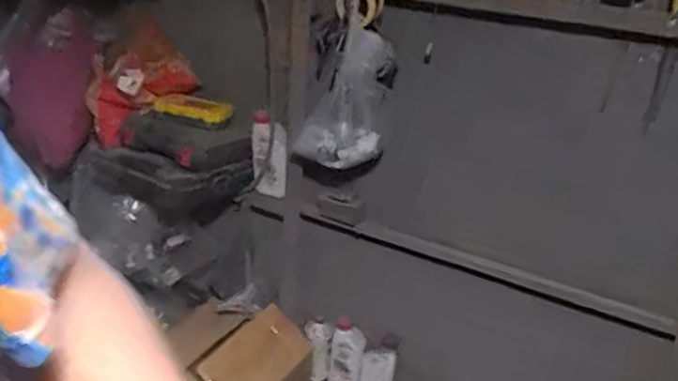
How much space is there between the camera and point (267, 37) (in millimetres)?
1509

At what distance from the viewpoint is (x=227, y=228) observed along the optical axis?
175.0 cm

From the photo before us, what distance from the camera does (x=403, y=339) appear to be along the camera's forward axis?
168.4 cm

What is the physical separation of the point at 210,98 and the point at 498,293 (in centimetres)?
95.9

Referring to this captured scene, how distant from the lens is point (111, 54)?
1718 mm

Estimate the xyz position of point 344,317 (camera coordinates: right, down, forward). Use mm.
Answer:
(16, 382, 1747)

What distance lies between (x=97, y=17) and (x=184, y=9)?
0.29 metres

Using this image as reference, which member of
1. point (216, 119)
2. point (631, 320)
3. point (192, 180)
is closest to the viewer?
point (631, 320)

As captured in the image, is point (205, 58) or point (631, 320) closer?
point (631, 320)

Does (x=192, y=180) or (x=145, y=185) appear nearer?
(x=192, y=180)

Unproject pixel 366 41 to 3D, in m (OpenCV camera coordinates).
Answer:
(0.061, -0.328, 1.282)

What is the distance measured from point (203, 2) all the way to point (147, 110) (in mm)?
337

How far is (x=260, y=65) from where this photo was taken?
155.0 cm

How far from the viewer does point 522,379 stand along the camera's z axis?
1.54 m

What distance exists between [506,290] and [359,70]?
0.65 meters

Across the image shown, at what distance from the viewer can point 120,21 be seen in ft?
5.56

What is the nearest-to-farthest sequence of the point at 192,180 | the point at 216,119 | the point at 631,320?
the point at 631,320, the point at 192,180, the point at 216,119

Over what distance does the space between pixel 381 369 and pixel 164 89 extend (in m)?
1.01

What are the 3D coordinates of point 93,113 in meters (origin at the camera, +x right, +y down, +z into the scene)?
(-0.677, -0.213, 1.602)

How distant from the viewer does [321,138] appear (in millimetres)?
1454

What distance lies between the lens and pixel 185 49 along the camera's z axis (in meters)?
1.67

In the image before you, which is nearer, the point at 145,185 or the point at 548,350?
the point at 548,350

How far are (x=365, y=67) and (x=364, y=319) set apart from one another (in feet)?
2.58
